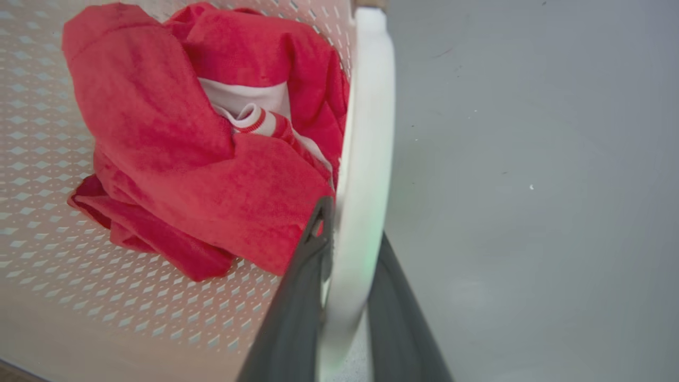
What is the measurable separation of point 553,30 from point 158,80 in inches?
14.01

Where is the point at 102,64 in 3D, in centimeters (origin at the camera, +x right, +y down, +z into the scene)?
(-12.4, -6.5, 13.2)

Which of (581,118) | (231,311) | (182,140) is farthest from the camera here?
(581,118)

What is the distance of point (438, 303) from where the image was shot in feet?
1.019

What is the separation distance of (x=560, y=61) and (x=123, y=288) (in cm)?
44.6

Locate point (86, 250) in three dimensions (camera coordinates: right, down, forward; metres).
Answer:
(-0.200, 0.050, 0.201)

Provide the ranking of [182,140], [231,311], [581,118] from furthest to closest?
[581,118] → [231,311] → [182,140]

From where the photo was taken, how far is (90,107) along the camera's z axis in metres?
0.135

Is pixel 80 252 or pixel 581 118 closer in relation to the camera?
pixel 80 252

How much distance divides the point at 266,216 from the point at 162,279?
0.116 meters

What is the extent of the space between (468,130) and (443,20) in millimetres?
120

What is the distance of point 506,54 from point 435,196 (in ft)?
0.544

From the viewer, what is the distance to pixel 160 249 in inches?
7.48

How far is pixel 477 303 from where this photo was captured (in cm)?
30.6

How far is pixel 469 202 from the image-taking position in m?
0.293

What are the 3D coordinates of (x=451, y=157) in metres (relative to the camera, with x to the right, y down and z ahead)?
(0.127, -0.035, 0.290)

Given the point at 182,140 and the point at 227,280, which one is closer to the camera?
the point at 182,140

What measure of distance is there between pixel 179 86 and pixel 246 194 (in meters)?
0.070

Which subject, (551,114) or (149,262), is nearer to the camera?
(149,262)

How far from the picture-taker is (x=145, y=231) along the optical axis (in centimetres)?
18.9

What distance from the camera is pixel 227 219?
0.507 feet

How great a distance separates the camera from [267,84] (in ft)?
0.545

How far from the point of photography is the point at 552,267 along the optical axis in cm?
28.6
